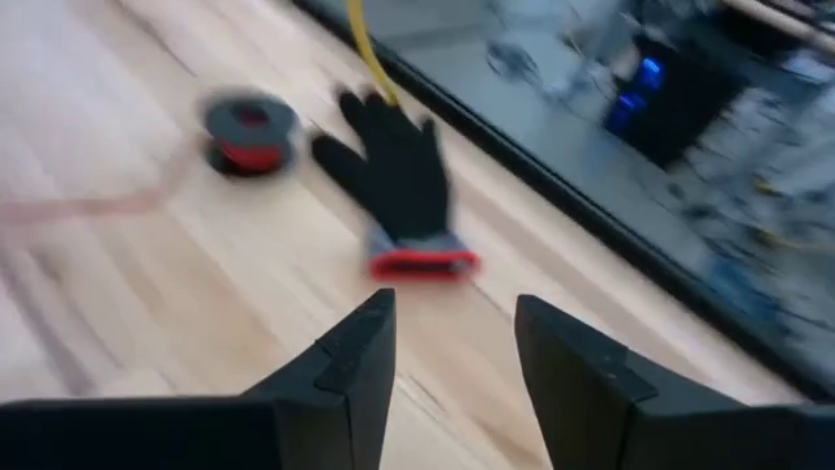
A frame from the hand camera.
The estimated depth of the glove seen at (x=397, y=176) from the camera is 338 mm.
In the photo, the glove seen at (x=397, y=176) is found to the left of the gripper.
